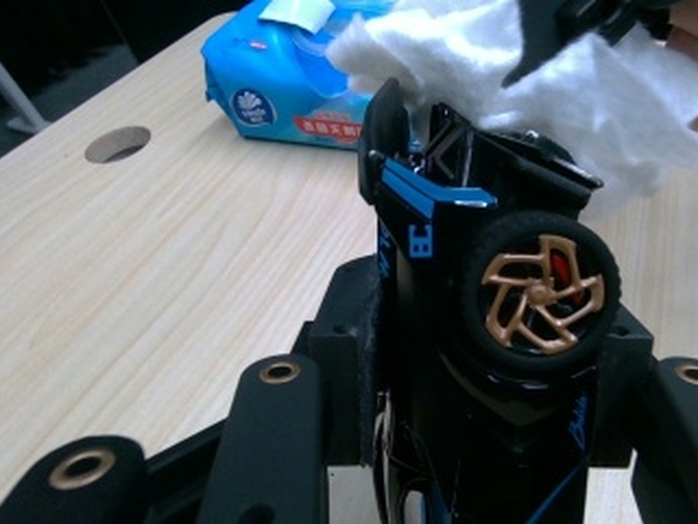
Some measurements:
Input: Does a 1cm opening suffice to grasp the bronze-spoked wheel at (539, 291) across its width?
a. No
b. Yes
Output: a.
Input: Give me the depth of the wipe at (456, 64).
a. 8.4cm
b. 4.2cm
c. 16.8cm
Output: a.
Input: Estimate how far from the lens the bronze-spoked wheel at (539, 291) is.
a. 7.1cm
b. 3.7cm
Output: a.
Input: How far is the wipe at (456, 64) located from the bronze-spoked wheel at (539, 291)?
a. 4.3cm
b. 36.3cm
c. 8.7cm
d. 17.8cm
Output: a.
